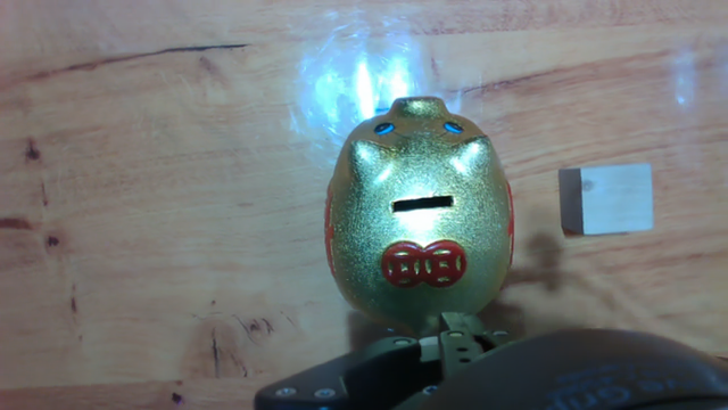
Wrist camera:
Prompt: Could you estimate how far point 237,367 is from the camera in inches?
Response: 17.2

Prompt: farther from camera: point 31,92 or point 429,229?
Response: point 31,92

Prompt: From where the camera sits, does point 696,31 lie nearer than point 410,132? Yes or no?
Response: No.

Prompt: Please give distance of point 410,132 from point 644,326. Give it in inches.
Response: 10.7

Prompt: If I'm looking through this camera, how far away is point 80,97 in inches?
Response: 16.6

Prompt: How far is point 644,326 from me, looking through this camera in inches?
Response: 16.9

